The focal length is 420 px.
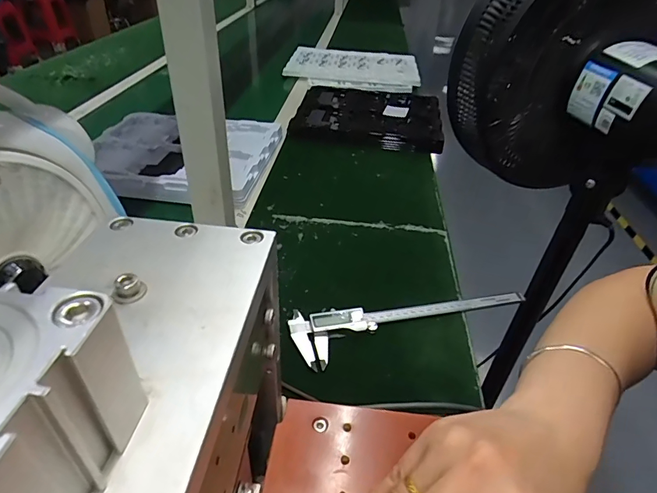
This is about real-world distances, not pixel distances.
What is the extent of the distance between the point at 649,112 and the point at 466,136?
0.683 ft

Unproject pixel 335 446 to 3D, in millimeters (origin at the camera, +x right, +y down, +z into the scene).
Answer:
(4, 119, 251)

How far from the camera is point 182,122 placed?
45.0cm

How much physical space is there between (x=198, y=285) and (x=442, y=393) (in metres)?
0.317

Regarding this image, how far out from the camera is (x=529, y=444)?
20.0 centimetres

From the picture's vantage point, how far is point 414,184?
0.742m

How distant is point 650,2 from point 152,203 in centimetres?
70.5

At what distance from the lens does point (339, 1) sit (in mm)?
2144

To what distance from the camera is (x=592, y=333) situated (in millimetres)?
319

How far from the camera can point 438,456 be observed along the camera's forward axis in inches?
7.76

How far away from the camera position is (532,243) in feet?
3.101

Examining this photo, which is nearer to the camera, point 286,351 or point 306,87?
point 286,351

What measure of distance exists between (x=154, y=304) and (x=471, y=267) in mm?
972

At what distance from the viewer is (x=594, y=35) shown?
54.0 cm

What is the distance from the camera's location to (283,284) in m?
0.528

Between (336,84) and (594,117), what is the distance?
2.478 feet

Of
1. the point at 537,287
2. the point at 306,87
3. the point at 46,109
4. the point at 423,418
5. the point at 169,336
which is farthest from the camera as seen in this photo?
the point at 306,87

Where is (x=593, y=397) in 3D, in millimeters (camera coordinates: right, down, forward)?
(154, 88, 246)

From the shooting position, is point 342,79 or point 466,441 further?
point 342,79

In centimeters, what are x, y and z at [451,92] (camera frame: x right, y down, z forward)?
(15.8, -19.6, 54.1)

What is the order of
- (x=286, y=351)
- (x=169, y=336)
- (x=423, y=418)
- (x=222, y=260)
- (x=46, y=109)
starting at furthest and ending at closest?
(x=286, y=351), (x=46, y=109), (x=423, y=418), (x=222, y=260), (x=169, y=336)

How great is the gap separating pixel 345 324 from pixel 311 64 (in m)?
0.960

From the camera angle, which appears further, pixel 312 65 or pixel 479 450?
pixel 312 65
